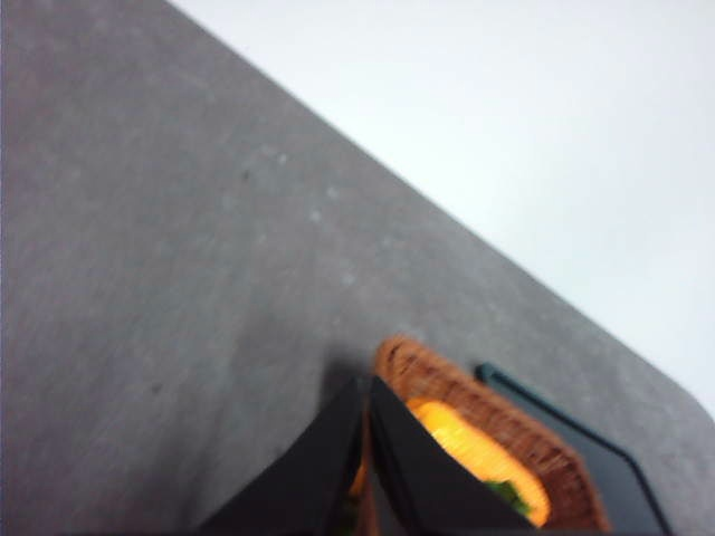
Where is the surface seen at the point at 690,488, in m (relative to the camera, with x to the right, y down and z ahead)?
(0.438, 0.304, 0.697)

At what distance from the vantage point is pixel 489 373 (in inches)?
20.07

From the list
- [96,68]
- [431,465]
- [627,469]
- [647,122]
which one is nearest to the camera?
[431,465]

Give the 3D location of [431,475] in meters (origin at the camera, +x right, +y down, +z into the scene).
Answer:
(0.010, 0.033, 0.081)

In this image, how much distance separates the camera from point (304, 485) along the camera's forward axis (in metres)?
0.078

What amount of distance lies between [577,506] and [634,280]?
2.228 ft

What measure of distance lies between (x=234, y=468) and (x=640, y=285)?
0.878 meters

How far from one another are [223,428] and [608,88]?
0.694m

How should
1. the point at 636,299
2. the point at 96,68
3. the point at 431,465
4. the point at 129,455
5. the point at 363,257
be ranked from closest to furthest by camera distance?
the point at 431,465 → the point at 129,455 → the point at 96,68 → the point at 363,257 → the point at 636,299

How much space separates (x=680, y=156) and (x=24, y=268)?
851 mm

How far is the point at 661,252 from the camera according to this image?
890mm

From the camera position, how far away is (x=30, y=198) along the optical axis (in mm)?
290

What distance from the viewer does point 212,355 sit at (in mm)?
300

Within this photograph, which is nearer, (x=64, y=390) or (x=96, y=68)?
(x=64, y=390)

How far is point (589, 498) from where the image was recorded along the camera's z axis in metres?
0.352

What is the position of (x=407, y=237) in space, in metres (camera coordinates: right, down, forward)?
(0.044, -0.038, 0.638)

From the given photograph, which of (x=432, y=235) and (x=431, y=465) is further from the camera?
(x=432, y=235)

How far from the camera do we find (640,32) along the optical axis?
676 millimetres

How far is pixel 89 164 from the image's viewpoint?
34.3 centimetres

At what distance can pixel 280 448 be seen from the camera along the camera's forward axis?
0.288 m

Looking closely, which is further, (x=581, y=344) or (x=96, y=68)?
(x=581, y=344)

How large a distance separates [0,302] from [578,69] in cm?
71.2

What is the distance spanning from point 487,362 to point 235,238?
0.940ft
